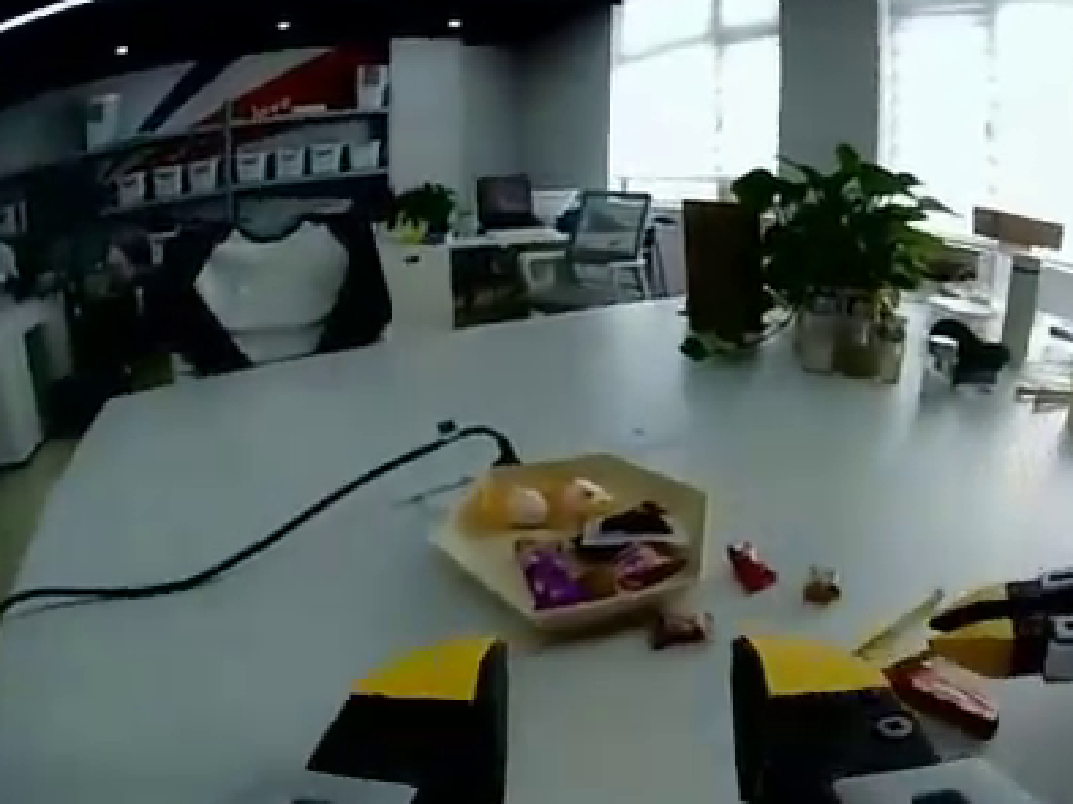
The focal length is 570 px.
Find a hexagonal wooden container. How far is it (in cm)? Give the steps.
Location: (477, 546)
Opposite edges: (437, 543), (706, 543)
Apparent span = 706 - 437 = 269 px
Actual span ~ 19.8 cm
Distance from the camera = focal length * actual span / apparent span = 570 * 19.8 / 269 = 42.0 cm
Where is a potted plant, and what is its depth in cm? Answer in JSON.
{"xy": [845, 243], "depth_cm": 84.6}
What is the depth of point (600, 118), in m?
4.10
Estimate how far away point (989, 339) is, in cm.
99.1
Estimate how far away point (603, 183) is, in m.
4.25
